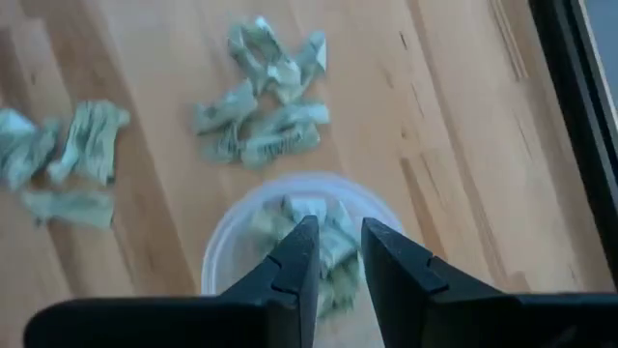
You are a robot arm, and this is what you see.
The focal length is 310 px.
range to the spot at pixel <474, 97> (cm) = 24.7
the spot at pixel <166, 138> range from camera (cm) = 23.5
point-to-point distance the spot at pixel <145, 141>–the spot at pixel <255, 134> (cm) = 8.4
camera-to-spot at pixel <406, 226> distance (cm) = 24.5
